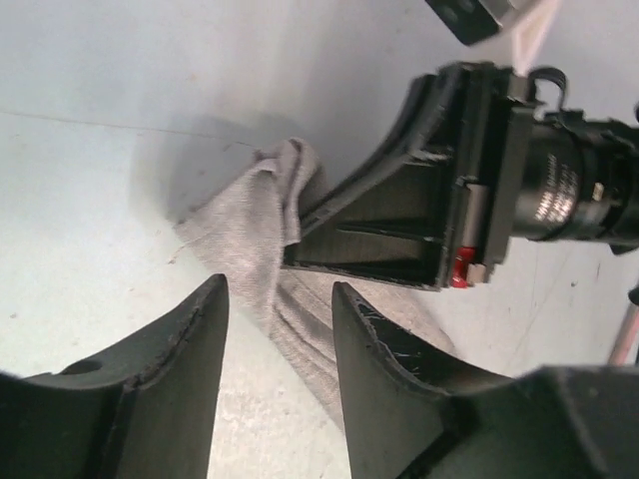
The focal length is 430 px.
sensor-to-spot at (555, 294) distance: 42.0 cm.
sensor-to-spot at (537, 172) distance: 19.8 cm.
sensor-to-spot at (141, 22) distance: 19.1 cm.
